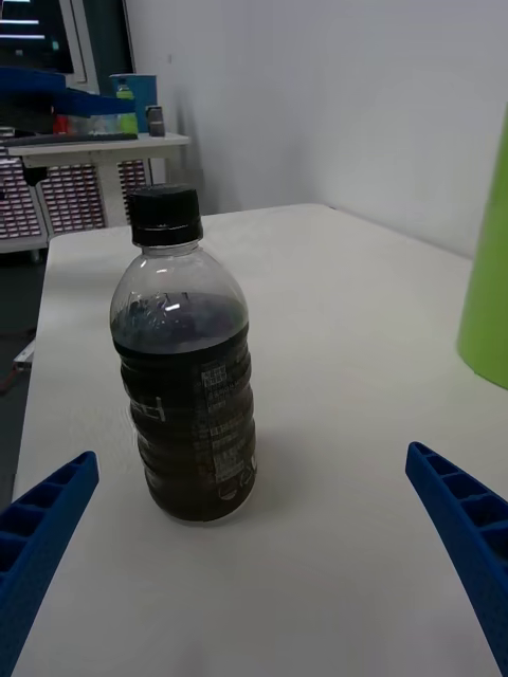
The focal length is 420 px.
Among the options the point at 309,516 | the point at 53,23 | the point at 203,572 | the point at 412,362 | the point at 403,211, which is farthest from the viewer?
the point at 53,23

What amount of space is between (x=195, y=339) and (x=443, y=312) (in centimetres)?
37.8

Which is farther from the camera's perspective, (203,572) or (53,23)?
(53,23)

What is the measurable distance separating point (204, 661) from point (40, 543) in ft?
0.410

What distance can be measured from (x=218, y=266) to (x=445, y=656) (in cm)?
20.1

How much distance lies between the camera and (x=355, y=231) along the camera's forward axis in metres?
0.772

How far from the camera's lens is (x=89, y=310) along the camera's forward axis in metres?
0.506

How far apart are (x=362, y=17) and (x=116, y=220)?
1125 mm

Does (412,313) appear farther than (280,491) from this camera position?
Yes

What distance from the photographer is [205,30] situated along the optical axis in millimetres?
1438

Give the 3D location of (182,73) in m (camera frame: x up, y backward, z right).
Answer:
(1.179, -1.808, -0.294)

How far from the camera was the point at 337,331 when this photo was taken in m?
0.440

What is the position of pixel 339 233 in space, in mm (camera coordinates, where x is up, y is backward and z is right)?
(199, -761, 164)

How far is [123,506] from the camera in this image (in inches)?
10.01

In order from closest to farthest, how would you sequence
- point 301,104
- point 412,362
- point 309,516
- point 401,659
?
point 401,659 → point 309,516 → point 412,362 → point 301,104

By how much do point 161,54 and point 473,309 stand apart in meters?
2.340

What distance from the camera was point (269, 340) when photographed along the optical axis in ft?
1.406

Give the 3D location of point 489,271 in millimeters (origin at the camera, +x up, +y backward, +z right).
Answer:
(57, -333, 194)

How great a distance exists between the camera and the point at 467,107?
1.893 feet

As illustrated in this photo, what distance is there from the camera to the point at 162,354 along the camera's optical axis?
18.0cm

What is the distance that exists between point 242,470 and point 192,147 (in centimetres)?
196.1

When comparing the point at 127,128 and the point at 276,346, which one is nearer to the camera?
the point at 276,346

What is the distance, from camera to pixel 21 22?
2.802 meters
